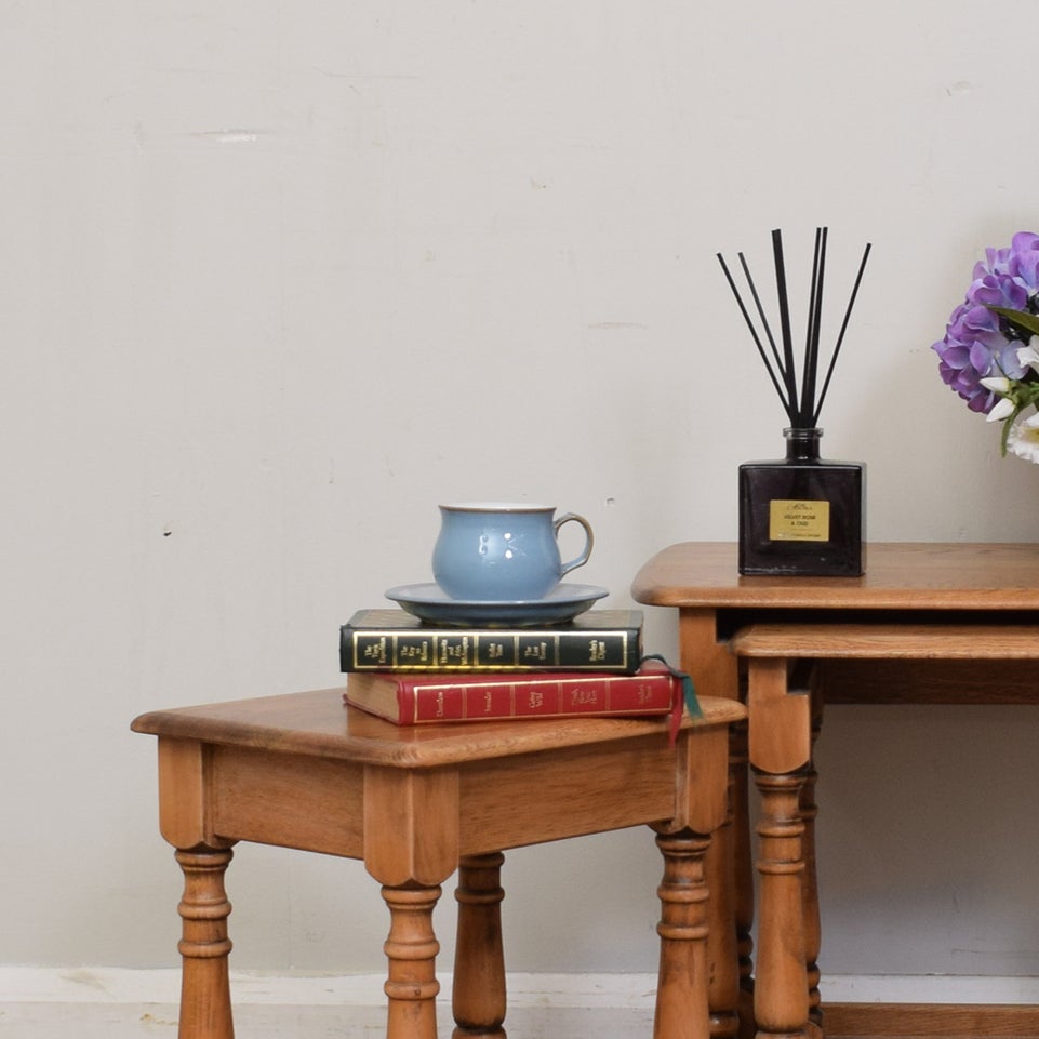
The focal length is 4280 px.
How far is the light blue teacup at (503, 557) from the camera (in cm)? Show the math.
Edges: (433, 550), (592, 550)
Physical size ≈ 10.8 cm
Apparent size = 592 − 433 = 159 px
Depth = focal length × physical size / apparent size = 4280 × 10.8 / 159 = 290.7 cm
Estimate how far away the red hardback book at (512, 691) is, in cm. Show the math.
Edges: (346, 698), (679, 693)
Physical size ≈ 22.2 cm
Apparent size = √((679 − 346)² + (698 − 693)²) = 333 px
Depth = focal length × physical size / apparent size = 4280 × 22.2 / 333 = 285.3 cm
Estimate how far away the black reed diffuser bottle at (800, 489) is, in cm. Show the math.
Edges: (778, 231), (778, 575)
Physical size ≈ 25.0 cm
Apparent size = 575 − 231 = 344 px
Depth = focal length × physical size / apparent size = 4280 × 25.0 / 344 = 311.0 cm
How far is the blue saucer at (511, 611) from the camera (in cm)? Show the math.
Edges: (385, 595), (608, 595)
Physical size ≈ 15.1 cm
Apparent size = 608 − 385 = 223 px
Depth = focal length × physical size / apparent size = 4280 × 15.1 / 223 = 289.8 cm
